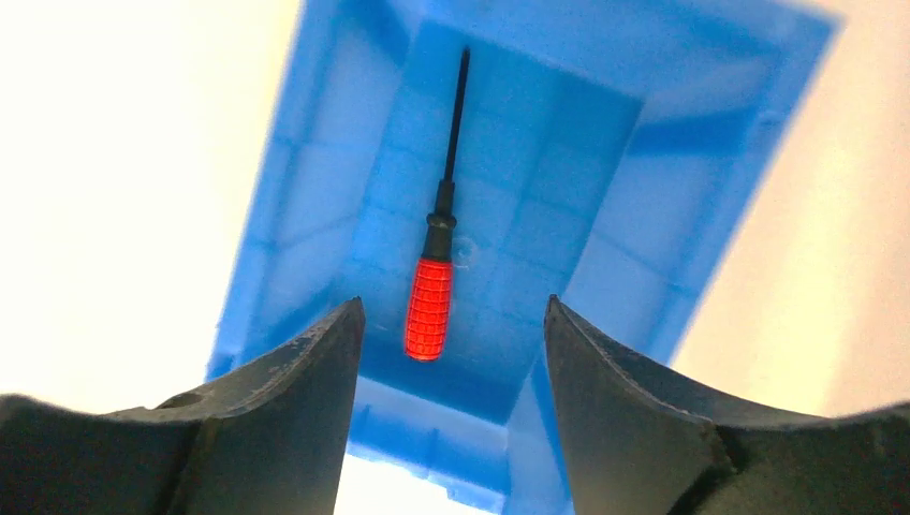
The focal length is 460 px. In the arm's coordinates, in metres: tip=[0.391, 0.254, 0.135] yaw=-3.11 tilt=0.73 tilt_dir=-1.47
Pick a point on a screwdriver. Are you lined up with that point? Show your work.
Screwdriver: pixel (430, 290)
Going straight down, the gripper lands at: (468, 252)
Offset right in the image ≈ -0.020 m
Offset up in the image ≈ -0.017 m
Image right, in the arm's axes = (cos(yaw), sin(yaw)) = (cos(-3.11), sin(-3.11)) = (-1.000, -0.032)
Image up, in the arm's axes = (-sin(yaw), cos(yaw)) = (0.032, -1.000)
Move = offset right * image right + offset up * image up = -0.020 * (-1.000, -0.032) + (-0.017) * (0.032, -1.000) = (0.019, 0.018) m
New position = tip + move = (0.391, 0.254) + (0.019, 0.018) = (0.410, 0.272) m
Length of the move = sqrt(0.019^2 + 0.018^2) = 0.026 m
Lined up (within 0.02 m)? 0.026 >= 0.02, so no
